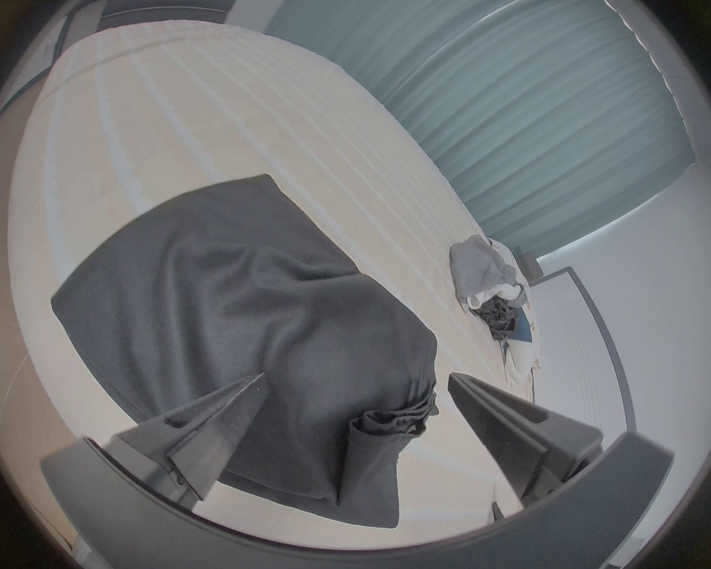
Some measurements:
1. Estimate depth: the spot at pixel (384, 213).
31.5 cm.
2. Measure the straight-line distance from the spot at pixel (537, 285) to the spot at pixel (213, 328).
I get 158.5 cm.
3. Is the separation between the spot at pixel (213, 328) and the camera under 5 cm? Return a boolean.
false
